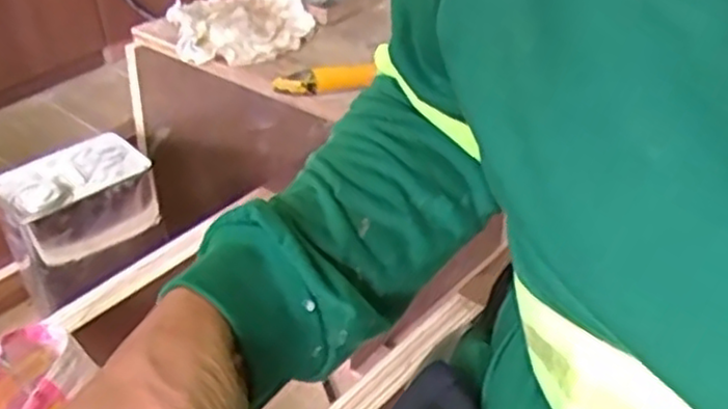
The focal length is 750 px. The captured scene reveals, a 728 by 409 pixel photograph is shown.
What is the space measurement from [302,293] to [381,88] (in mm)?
145

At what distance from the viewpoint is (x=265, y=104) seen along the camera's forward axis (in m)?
1.051

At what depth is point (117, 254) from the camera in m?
0.826

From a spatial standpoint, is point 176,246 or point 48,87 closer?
point 176,246

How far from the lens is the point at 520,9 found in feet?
0.848

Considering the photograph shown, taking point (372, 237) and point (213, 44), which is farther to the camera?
point (213, 44)

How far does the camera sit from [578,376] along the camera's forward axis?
0.280 metres

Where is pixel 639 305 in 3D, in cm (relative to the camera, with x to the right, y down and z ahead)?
(8.7, 3.2, 23.9)

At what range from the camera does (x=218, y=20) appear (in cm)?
84.4

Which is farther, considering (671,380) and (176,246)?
(176,246)

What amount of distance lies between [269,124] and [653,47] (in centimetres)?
87.5

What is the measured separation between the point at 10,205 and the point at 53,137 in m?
1.059

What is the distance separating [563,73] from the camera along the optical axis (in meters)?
0.245

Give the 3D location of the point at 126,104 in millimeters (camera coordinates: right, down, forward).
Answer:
(-603, -254, 1893)

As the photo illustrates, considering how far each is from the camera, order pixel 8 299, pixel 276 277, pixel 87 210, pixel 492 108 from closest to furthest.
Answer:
pixel 492 108
pixel 276 277
pixel 87 210
pixel 8 299

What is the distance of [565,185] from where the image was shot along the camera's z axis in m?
0.251

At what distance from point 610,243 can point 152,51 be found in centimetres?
75.1

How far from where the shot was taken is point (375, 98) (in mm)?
428

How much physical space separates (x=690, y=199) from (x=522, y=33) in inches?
3.10

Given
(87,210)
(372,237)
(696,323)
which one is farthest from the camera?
(87,210)

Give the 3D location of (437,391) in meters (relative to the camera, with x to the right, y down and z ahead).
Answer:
(0.036, 0.091, 0.365)

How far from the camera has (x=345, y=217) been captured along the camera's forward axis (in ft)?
1.241

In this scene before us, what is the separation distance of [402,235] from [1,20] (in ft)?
4.807
